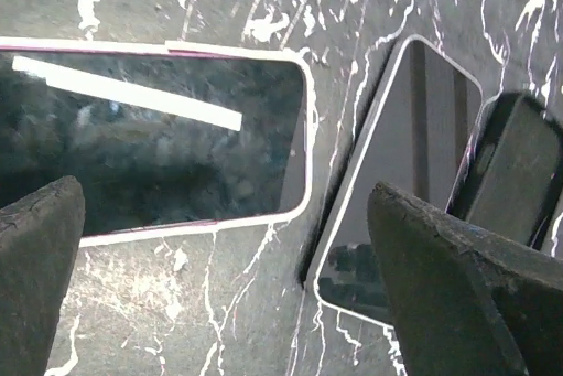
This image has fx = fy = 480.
State the lateral offset of the black phone case at (507,195) with respect to the gripper tips. I need it in centimetres. Answer: 17.4 cm to the right
Give me the range from the camera to the black phone case at (507,195). I need it in centimetres. Answer: 29.4 cm
